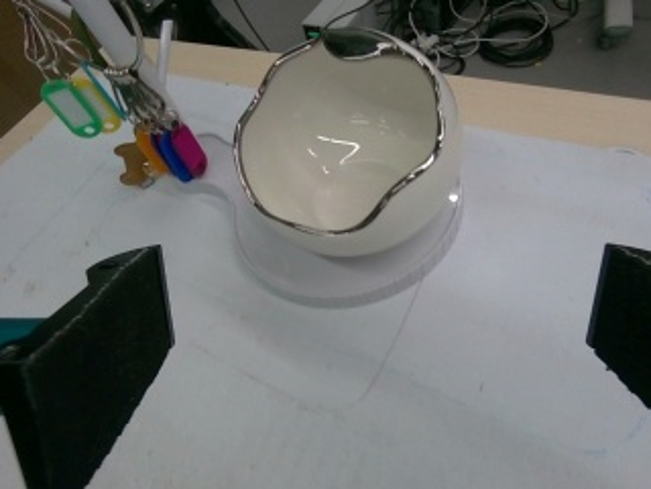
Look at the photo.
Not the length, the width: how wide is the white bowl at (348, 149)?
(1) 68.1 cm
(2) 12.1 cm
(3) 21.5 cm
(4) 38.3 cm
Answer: (2) 12.1 cm
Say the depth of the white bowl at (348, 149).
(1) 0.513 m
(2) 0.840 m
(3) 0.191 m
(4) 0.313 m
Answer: (4) 0.313 m
